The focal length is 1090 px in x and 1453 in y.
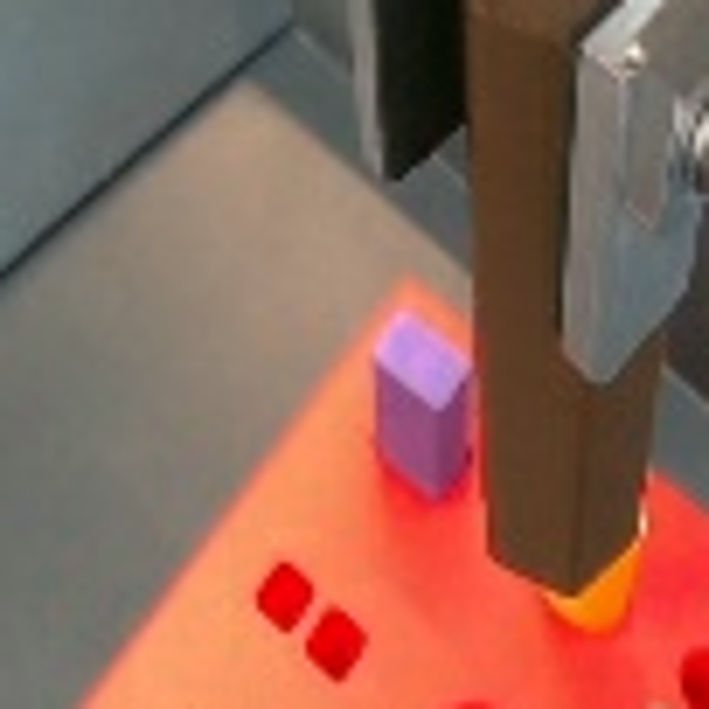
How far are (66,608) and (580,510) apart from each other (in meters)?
0.340

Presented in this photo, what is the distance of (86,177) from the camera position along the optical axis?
56.9 centimetres

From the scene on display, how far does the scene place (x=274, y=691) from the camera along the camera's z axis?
393 millimetres

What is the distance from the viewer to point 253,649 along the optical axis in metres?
0.402

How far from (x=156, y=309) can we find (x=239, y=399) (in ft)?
0.196

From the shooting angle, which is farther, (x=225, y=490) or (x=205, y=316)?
(x=205, y=316)

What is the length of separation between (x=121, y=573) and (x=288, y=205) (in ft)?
0.555

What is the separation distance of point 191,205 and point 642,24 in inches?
18.39

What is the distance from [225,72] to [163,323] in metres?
0.126

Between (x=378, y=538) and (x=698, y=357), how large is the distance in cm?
16.9

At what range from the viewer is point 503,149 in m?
0.137

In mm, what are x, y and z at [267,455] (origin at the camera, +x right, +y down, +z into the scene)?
(-38, 35, 499)

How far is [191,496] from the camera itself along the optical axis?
49.1 cm

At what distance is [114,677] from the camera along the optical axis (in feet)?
1.313

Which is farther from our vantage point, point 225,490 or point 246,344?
point 246,344

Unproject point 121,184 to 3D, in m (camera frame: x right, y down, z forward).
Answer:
(-0.118, -0.065, 0.577)

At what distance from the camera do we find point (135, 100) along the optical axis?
581mm

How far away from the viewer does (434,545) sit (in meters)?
0.415

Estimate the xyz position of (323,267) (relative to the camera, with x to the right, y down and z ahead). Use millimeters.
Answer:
(-14, -32, 545)

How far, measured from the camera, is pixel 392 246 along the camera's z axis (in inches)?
21.56
